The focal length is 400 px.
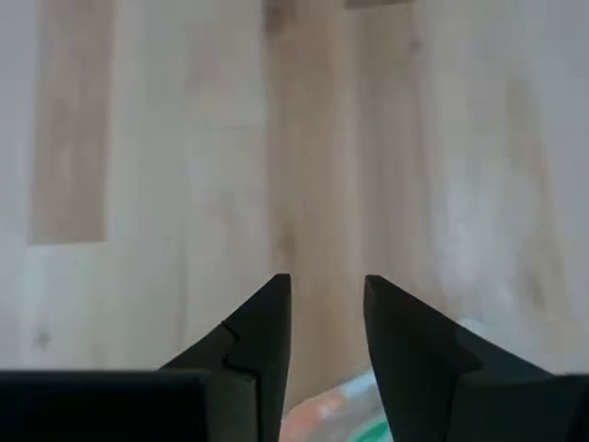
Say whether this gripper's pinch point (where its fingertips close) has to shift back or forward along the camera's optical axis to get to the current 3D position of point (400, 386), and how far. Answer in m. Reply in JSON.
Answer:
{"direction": "back", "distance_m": 0.032}

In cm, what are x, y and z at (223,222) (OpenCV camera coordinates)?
(-3.6, 0.1, 20.0)

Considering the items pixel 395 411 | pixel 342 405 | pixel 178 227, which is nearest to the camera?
pixel 395 411

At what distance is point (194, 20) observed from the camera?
8.63 inches

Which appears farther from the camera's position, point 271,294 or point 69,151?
point 69,151

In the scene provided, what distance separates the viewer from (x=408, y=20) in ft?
0.668

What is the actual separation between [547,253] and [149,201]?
0.633 feet

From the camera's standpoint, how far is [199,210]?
202mm

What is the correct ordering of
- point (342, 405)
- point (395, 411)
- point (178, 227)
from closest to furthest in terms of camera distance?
point (395, 411) → point (342, 405) → point (178, 227)

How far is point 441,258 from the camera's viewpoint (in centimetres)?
18.4

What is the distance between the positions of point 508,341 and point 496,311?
14mm

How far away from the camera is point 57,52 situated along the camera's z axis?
22.7 centimetres

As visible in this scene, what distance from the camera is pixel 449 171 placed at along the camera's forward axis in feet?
0.622

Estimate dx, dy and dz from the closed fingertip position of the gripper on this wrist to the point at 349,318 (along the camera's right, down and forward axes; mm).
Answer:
(16, 26, 76)

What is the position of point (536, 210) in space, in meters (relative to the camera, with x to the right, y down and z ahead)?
(0.111, -0.005, 0.182)

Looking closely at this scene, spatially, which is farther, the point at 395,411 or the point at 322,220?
the point at 322,220

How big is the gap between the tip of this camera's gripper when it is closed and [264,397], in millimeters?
48

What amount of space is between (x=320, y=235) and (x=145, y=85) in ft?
0.417

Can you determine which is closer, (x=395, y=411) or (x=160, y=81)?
(x=395, y=411)

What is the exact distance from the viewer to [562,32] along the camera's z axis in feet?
0.631

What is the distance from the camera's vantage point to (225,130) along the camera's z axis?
0.207 m

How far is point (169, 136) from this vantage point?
21.0 cm

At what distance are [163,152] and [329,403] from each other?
0.489 ft

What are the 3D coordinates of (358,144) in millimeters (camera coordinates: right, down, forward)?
(32, -38, 197)

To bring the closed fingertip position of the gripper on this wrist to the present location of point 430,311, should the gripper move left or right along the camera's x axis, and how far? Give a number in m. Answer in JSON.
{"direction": "right", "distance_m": 0.018}

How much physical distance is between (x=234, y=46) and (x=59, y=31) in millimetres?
108

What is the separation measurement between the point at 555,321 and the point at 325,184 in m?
0.119
